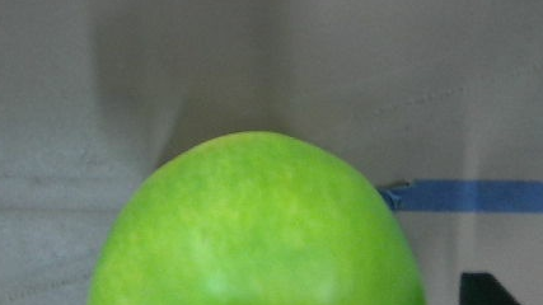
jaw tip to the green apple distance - 4.3 centimeters
